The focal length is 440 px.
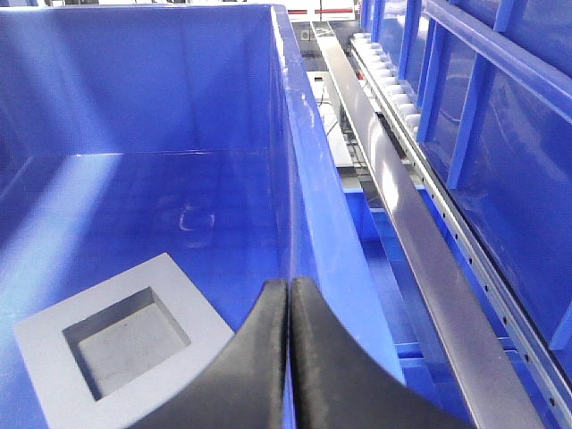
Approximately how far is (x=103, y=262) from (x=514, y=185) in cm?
35.0

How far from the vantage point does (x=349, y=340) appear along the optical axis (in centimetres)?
8.5

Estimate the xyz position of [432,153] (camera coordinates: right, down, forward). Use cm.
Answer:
(17.7, -5.8, 53.5)

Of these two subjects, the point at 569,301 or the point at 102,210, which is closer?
the point at 569,301

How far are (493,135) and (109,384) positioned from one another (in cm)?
34.6

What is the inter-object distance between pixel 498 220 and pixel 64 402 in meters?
0.350

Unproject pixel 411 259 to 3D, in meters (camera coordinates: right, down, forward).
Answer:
(0.103, 0.048, 0.362)

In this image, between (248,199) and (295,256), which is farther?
(248,199)

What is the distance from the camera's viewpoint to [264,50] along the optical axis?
0.475 metres

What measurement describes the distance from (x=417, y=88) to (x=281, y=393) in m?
0.616

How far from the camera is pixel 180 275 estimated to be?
0.278m

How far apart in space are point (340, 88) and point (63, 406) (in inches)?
22.44

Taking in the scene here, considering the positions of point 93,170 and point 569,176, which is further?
point 93,170

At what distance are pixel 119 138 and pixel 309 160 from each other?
1.257ft

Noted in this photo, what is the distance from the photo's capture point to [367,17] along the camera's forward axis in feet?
3.037

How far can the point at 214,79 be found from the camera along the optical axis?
1.611ft

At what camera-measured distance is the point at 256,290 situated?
361 mm

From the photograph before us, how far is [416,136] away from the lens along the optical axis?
0.587 meters

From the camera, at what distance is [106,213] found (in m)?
0.447

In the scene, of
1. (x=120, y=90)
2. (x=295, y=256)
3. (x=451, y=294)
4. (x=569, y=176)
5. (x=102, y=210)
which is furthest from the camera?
(x=120, y=90)

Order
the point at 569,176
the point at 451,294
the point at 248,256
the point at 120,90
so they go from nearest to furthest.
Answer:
the point at 569,176 → the point at 451,294 → the point at 248,256 → the point at 120,90

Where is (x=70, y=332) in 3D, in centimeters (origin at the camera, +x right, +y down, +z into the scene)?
(-11.9, 7.3, 24.8)

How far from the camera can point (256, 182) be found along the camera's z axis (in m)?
0.489
